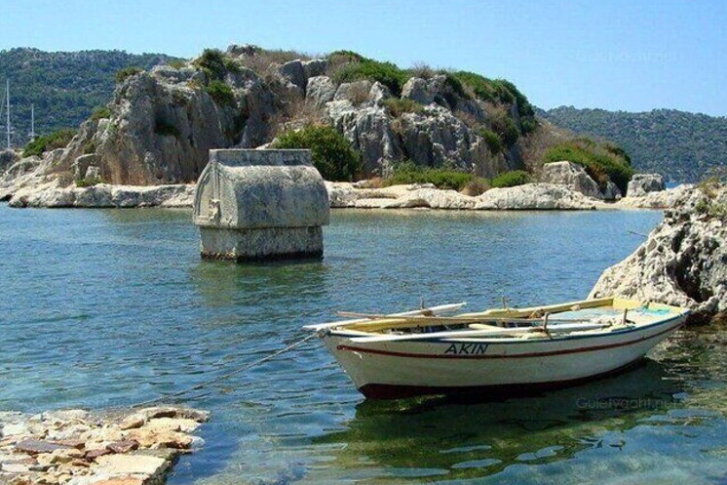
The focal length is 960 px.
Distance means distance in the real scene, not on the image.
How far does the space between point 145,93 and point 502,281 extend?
4941 centimetres

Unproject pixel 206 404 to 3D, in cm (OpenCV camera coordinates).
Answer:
(-201, 206, 1231)

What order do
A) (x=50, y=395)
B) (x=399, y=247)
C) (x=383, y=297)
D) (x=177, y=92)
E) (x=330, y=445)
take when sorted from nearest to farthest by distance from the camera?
(x=330, y=445), (x=50, y=395), (x=383, y=297), (x=399, y=247), (x=177, y=92)

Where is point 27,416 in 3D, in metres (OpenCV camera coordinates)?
(-4.04, 2.09, 11.60)

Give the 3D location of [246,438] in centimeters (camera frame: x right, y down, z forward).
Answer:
(-132, 221, 1088)

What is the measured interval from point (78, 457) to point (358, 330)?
3855 millimetres

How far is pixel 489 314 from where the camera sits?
1385 centimetres

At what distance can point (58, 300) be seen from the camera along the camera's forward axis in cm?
2103

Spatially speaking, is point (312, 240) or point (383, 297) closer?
point (383, 297)

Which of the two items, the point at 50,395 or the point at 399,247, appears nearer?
the point at 50,395

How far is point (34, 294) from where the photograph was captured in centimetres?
2197

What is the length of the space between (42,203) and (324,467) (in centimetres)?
5689

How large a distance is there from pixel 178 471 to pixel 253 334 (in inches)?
292

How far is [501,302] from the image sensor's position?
20.2 m

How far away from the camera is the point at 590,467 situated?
1008cm

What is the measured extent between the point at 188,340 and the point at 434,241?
738 inches

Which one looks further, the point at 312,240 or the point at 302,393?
the point at 312,240

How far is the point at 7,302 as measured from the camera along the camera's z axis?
68.0 feet

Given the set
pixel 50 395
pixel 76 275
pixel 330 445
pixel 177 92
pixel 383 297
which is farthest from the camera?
pixel 177 92

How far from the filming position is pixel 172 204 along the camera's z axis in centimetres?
5854

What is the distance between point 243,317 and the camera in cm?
1869

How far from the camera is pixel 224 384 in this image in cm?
1335

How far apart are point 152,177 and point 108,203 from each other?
669 centimetres
